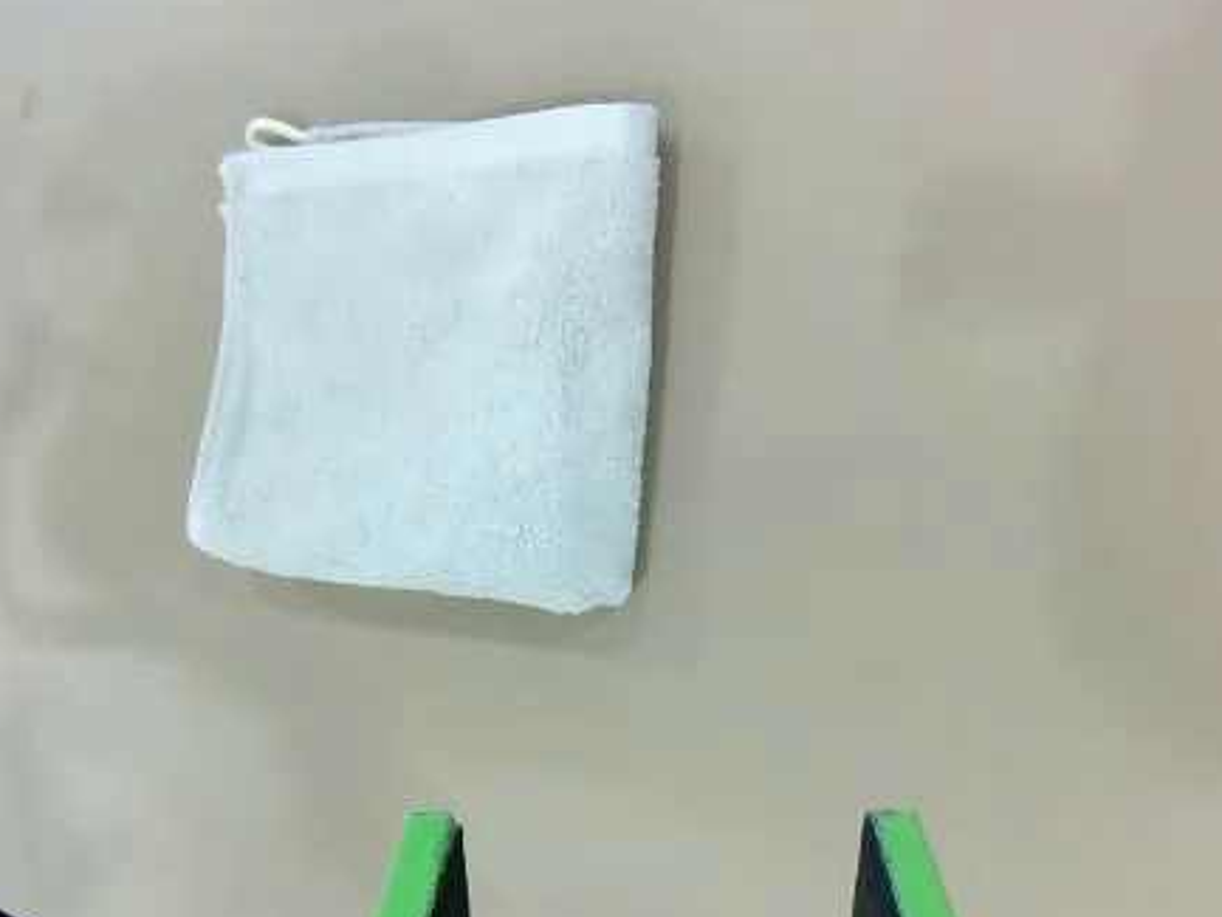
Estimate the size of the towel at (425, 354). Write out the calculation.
Actual size ≈ 18.5 cm
Opposite edges: (408, 589), (442, 124)
Apparent size = √((442 - 408)² + (589 - 124)²) = 466 px
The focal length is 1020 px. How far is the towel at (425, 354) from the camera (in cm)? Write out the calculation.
Depth = focal length × actual size / apparent size = 1020 × 18.5 / 466 = 40.5 cm
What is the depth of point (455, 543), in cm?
39.6
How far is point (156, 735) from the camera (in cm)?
47.4
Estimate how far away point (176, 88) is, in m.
0.41
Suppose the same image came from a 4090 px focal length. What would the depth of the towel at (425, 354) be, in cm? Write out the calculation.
Depth = focal length × actual size / apparent size = 4090 × 18.5 / 466 = 162.4 cm
